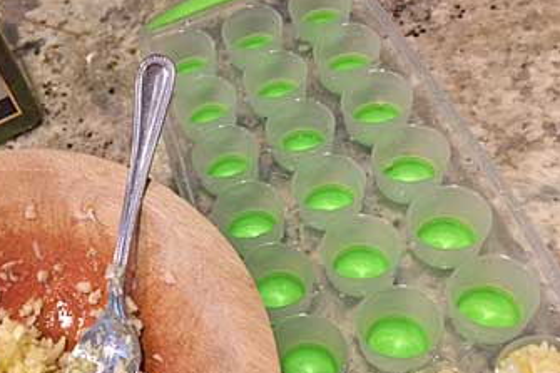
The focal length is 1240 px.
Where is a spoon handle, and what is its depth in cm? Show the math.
Position in the image: (141, 154)
Edge pixels: (112, 296), (161, 56)
Size in pixels = sqrt((161 - 112)^2 + (296 - 56)^2) = 245 px
Real size ≈ 9.9 cm
Distance = focal length * real size / size in pixels = 1240 * 9.9 / 245 = 50.1 cm
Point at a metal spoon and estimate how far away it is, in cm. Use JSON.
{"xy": [114, 330], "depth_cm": 49.2}
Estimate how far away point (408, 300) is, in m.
0.51
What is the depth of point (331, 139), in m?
0.57
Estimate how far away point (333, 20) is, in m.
0.60
